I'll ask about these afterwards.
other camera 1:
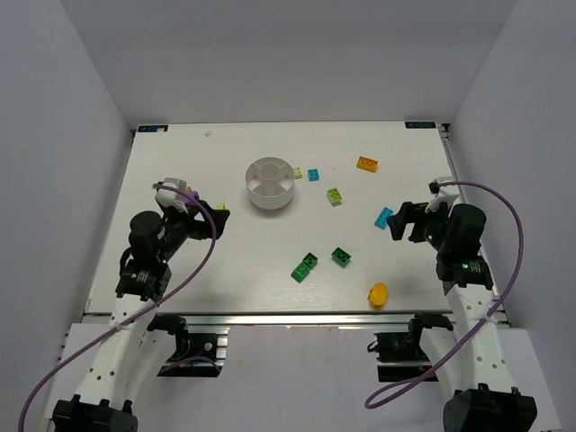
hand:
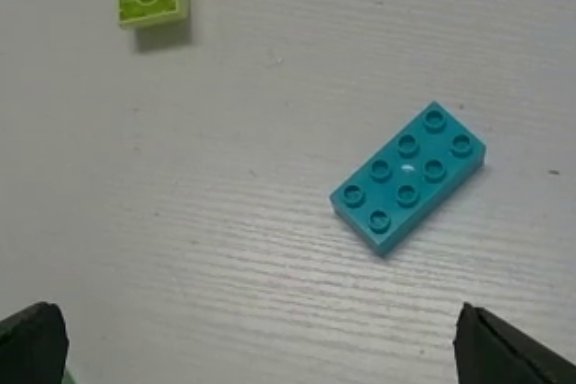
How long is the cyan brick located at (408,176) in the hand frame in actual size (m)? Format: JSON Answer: {"value_m": 0.064}
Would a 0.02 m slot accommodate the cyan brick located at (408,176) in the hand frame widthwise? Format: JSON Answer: {"value": false}
